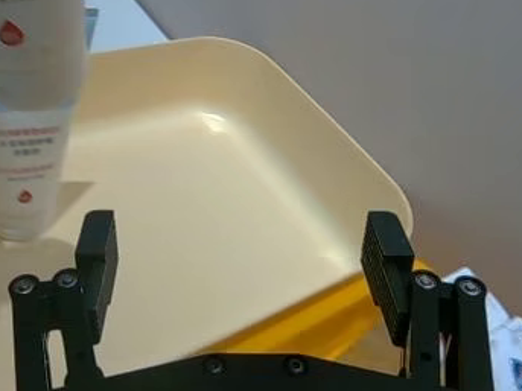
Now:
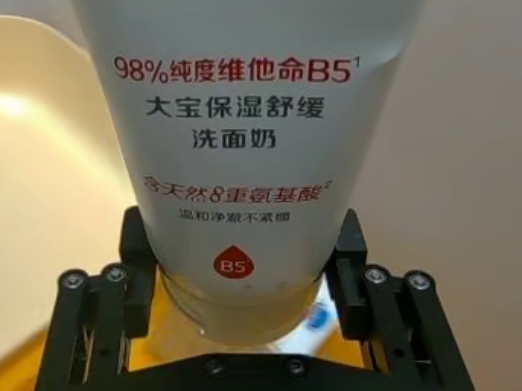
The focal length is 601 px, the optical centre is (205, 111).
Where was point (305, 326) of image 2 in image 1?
[515, 384]
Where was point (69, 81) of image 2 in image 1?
[274, 108]
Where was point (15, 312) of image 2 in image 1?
[205, 308]
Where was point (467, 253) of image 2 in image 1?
out of view
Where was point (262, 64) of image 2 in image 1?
moved
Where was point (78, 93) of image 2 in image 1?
[281, 120]
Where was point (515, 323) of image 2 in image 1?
out of view
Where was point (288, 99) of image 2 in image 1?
moved
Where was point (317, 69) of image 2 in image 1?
moved
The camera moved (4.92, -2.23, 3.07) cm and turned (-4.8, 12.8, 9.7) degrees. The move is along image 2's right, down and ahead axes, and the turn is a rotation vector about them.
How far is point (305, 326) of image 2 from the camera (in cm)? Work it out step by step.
Same point in image 1: (515, 384)
Lens distortion: small
With the camera's turn undone = (515, 384) rotated by (4.8, -12.8, -9.7) degrees = (386, 266)
Parallax in x = 386 − 305 = 81 px
Pixels from centre = 386 − 205 = 181 px
Depth = (focal length × move right − pixels from centre × move ahead) / parallax = (601 × 4.92 − 181 × 3.07) / 81 = (2956.92 − 555.67) / 81 = 2401.25 / 81 = 29.6 cm
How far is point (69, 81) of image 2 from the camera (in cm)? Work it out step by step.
Same point in image 1: (274, 108)
Lens distortion: small
With the camera's turn undone = (274, 108) rotated by (4.8, -12.8, -9.7) degrees = (134, 57)
Parallax in x = 134 − 69 = 65 px
Pixels from centre = 134 − 205 = -71 px
Depth = (focal length × move right − pixels from centre × move ahead) / parallax = (601 × 4.92 − (-71) × 3.07) / 65 = (2956.92 − (-217.97)) / 65 = 3174.89 / 65 = 48.8 cm
